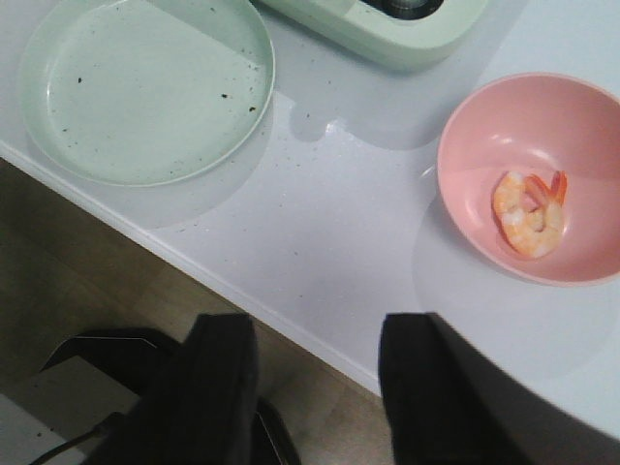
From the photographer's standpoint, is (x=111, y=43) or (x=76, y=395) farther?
(x=76, y=395)

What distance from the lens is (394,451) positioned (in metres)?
0.097

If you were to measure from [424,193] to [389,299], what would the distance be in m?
0.081

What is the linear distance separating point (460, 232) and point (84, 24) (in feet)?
1.077

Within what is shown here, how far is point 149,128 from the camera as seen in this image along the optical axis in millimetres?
354

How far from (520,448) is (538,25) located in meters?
0.403

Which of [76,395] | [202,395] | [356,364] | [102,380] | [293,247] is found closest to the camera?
[202,395]

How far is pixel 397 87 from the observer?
0.368 metres

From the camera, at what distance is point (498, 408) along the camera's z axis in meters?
0.073

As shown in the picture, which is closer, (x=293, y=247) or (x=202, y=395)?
(x=202, y=395)

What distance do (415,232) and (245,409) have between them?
0.851ft

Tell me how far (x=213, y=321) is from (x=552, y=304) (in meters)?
0.282

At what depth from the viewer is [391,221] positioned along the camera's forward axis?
1.101 ft

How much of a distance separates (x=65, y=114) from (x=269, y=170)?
0.159 meters

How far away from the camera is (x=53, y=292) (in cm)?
112.9

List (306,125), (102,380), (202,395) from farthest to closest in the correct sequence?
1. (102,380)
2. (306,125)
3. (202,395)

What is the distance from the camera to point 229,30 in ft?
1.243

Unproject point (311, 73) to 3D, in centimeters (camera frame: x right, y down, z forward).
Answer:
(0.3, -11.5, 37.1)

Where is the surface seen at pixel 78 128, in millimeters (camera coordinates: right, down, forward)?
(-168, -68, 355)

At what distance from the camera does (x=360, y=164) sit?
0.349 m

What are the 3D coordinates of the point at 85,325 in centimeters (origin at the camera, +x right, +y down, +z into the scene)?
(-50.9, 23.8, 110.4)

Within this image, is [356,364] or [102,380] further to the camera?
[102,380]

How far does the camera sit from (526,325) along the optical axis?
313 mm
